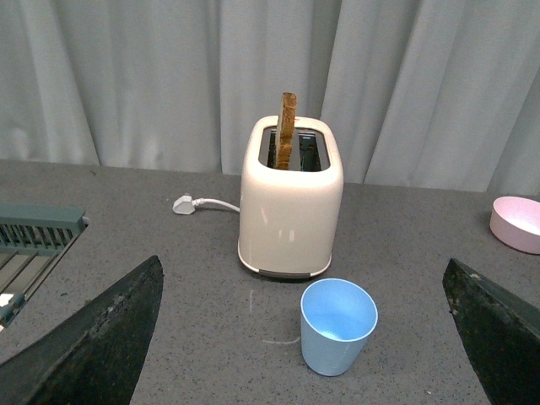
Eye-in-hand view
Distance from camera to the surface at (312, 248): does it exceed 10 in? Reply YES or NO. Answer: YES
Looking at this photo, is the surface at (509, 192) or the surface at (365, 47) farther from where the picture was taken? Answer in a sentence. Answer: The surface at (509, 192) is more distant.
Does the camera see the surface at (251, 305) from a shorter distance than the grey-green slatted rack? Reply YES or NO. It may not be in the frame, in which case answer "NOT_FOUND". Answer: YES
